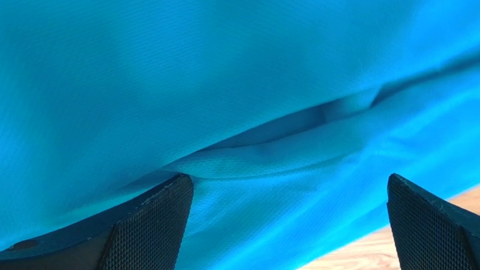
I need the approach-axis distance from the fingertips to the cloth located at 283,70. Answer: 0.029 meters
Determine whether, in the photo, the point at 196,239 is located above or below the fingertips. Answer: below
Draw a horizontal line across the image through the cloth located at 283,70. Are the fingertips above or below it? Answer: below
